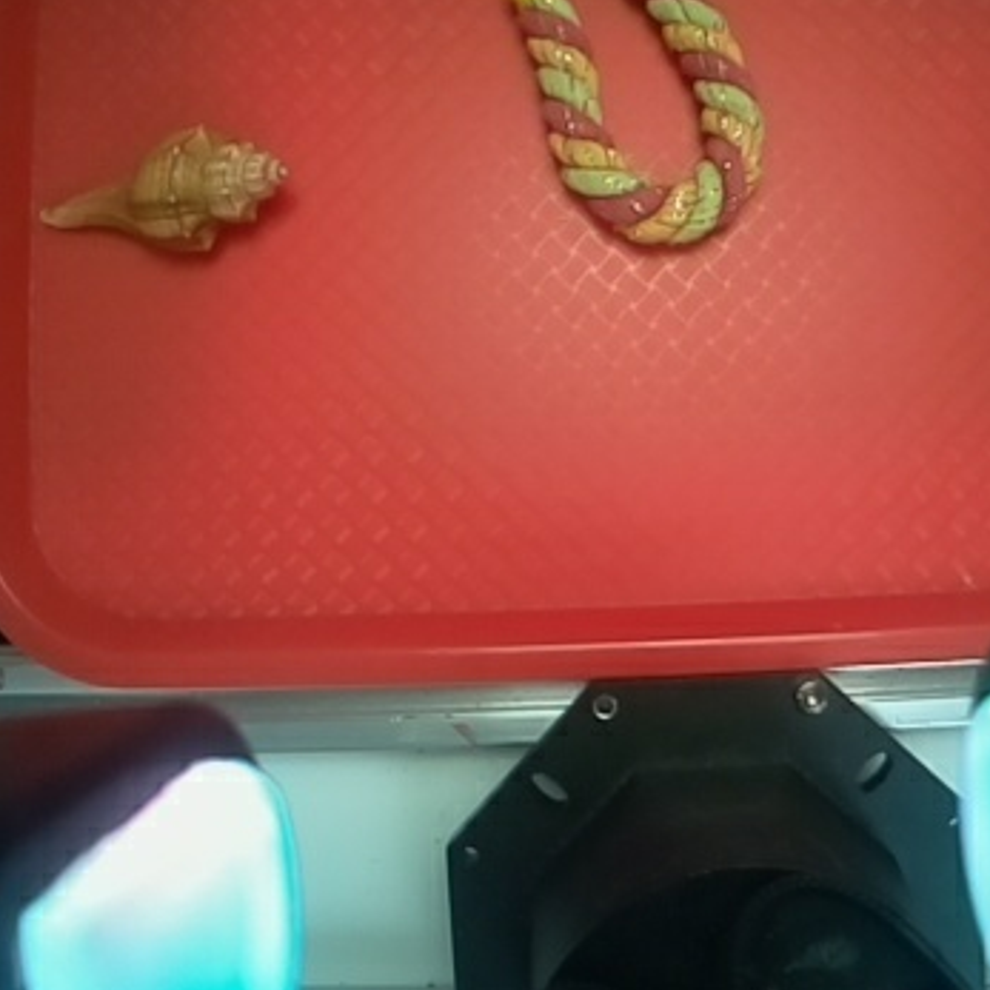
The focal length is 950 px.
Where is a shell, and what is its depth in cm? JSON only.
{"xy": [184, 189], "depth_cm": 25.4}
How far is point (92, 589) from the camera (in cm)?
27.4
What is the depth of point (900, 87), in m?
0.285
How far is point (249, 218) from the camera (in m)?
0.267
